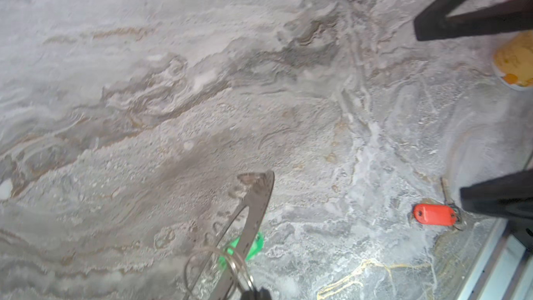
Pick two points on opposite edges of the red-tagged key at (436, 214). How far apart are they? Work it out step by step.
True size ~ 5.5 cm
Edge pixels: (412, 212), (458, 216)
Apparent size = sqrt((458 - 412)**2 + (216 - 212)**2) = 46 px
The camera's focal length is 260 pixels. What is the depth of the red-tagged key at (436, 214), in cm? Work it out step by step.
Depth = focal length * true size / apparent size = 260 * 5.5 / 46 = 31.1 cm
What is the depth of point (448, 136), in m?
0.34
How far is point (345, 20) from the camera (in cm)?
38.7
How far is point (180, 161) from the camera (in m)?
0.28
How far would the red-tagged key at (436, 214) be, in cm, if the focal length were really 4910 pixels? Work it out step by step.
Depth = focal length * true size / apparent size = 4910 * 5.5 / 46 = 587.1 cm
